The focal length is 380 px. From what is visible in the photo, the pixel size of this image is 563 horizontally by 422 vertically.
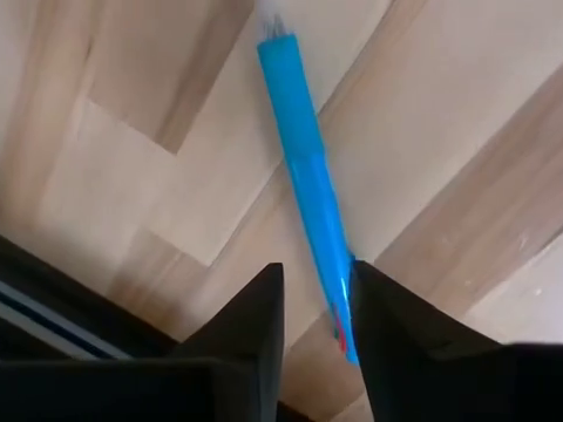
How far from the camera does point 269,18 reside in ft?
0.399

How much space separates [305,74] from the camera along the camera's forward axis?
0.416ft

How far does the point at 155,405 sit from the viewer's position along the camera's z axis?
35mm

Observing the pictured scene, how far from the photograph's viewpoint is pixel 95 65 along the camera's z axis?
0.137m

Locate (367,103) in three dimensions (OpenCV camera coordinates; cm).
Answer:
(2.9, -3.6, 12.8)

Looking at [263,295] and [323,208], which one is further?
[323,208]

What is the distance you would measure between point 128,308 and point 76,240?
0.041 meters

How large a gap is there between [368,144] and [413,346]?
0.280 ft

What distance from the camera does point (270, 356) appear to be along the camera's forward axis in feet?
0.232

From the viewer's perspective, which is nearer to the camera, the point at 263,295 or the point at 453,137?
the point at 263,295

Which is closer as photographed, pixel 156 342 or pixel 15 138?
pixel 15 138

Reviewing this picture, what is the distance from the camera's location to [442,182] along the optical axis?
135 mm

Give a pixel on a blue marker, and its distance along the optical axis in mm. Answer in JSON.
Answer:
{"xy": [304, 176], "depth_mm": 131}

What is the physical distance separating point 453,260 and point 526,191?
0.035 meters

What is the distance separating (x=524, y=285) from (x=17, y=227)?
0.221 m

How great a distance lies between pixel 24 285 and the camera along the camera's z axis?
6.70 inches

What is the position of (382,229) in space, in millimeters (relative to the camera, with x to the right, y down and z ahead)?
(39, 7, 146)

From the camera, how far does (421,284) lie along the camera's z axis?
0.153 meters
